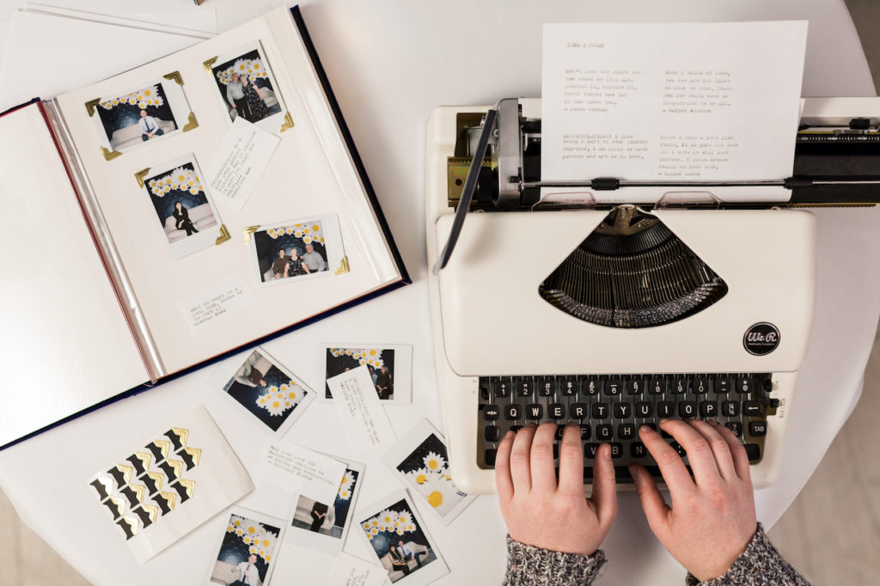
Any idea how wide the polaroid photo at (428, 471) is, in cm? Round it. 5 cm
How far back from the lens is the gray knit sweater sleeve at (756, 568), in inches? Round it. 22 in
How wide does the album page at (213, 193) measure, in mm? 225 mm
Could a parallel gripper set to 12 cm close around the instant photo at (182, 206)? yes
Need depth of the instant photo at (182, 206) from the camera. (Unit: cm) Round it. 65 cm
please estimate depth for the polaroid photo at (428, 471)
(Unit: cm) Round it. 67 cm
